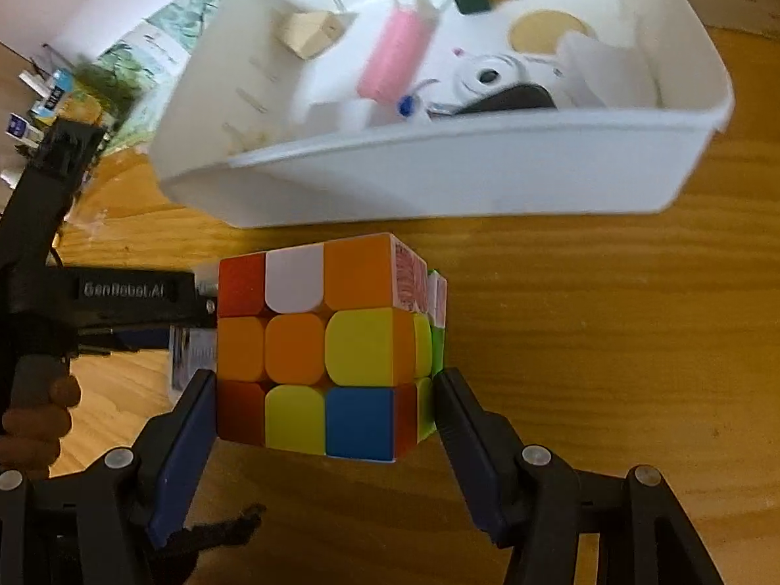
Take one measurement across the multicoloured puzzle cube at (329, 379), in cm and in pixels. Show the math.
Real size ≈ 5.5 cm
Edges: (328, 455), (333, 242)
Apparent size = √((333 − 328)² + (455 − 242)²) = 213 px
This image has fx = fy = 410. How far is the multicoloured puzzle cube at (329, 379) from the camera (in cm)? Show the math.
Distance from the camera = focal length × real size ÷ apparent size = 410 × 5.5 ÷ 213 = 10.6 cm
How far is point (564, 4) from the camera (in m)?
0.21
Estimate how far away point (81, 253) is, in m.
0.46
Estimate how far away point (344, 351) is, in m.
0.10
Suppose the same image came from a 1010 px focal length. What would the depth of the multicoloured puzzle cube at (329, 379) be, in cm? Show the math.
Distance from the camera = focal length × real size ÷ apparent size = 1010 × 5.5 ÷ 213 = 26.1 cm
